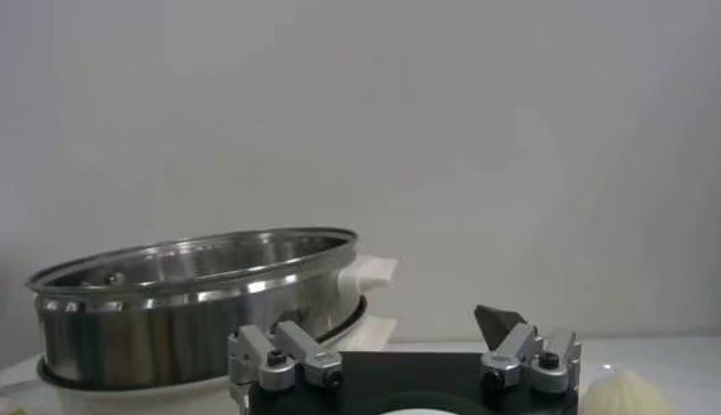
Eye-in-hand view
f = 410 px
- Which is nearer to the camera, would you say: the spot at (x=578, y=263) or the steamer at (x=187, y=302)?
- Of the spot at (x=578, y=263) and the steamer at (x=187, y=302), the camera is closer to the steamer at (x=187, y=302).
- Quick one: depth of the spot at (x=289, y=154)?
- Along the camera's viewing axis, the spot at (x=289, y=154) is 68.9 cm out.
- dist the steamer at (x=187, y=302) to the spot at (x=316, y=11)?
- Going straight from the steamer at (x=187, y=302) to the spot at (x=316, y=11) covers 52.9 cm.
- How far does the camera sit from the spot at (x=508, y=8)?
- The spot at (x=508, y=8) appears at a camera distance of 61.5 cm.
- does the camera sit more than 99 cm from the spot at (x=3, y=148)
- no
